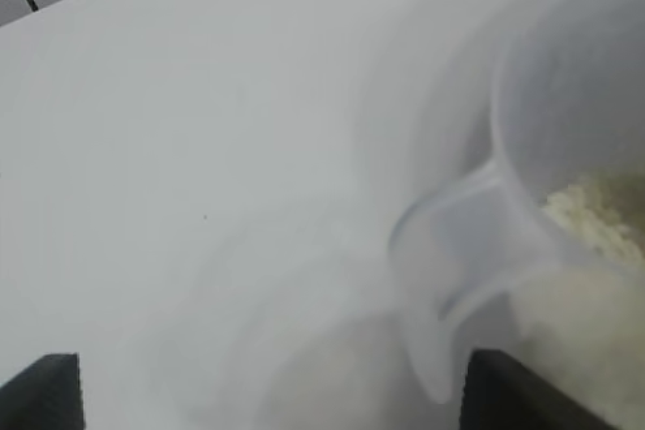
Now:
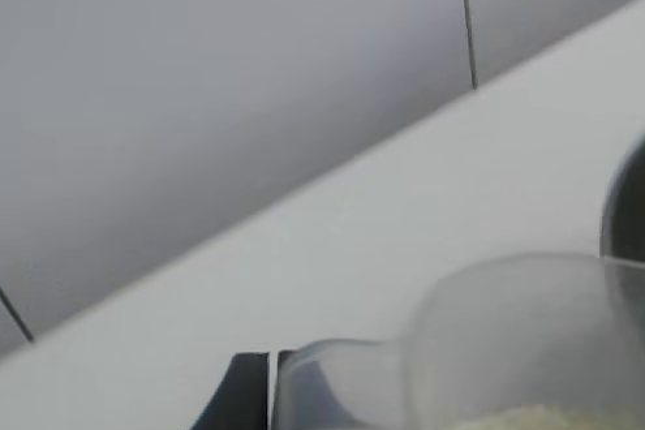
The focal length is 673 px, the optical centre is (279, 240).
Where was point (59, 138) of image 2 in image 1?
out of view
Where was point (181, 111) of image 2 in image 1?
out of view
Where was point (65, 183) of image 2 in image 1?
out of view
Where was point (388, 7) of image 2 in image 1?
out of view
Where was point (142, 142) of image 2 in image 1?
out of view
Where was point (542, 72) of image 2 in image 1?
out of view
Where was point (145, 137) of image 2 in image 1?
out of view
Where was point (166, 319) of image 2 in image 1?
out of view
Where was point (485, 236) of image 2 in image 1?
out of view
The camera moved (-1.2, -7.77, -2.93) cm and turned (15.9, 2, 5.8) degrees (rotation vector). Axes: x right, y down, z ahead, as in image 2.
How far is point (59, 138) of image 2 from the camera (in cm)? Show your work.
Same point in image 1: out of view, so can't triangulate
Depth by eye ~ 40.8 cm
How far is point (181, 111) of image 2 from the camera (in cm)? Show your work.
Same point in image 1: out of view, so can't triangulate
Depth by eye ~ 43.8 cm
